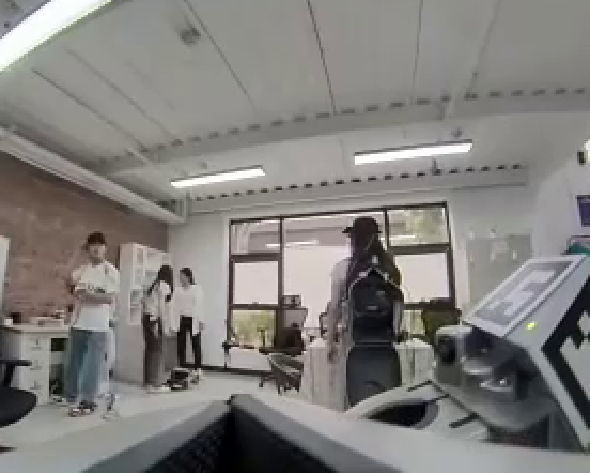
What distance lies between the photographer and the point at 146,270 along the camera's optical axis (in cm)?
383.3

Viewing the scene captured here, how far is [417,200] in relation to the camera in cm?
443.7

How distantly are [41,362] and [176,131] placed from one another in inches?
101.41

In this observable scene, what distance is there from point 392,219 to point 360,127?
1.87 m

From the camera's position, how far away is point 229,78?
7.733 ft

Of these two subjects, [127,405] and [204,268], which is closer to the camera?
[127,405]

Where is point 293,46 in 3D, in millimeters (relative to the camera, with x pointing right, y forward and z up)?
(39, 2095, 1330)

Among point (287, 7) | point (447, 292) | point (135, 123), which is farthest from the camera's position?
point (447, 292)

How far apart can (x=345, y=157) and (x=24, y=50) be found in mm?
3339

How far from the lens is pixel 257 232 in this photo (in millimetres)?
4688

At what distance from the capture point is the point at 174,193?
15.055 ft

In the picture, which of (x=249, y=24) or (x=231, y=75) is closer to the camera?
(x=249, y=24)

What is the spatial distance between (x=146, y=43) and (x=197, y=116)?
981mm

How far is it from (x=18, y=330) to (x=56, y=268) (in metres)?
1.03

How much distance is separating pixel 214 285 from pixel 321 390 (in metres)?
2.90

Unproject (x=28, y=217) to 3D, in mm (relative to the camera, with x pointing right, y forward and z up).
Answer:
(-2612, 2488, 203)

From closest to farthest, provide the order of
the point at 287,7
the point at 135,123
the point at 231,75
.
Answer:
the point at 287,7 < the point at 231,75 < the point at 135,123

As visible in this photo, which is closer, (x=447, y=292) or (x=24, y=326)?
(x=24, y=326)

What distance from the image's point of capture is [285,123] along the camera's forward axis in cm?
306.1

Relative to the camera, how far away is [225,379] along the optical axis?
3807 mm

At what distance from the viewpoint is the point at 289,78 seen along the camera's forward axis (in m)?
2.42

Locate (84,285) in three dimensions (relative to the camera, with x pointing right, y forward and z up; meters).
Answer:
(-1.693, 2.227, -0.413)

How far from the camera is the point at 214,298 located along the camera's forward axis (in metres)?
4.50
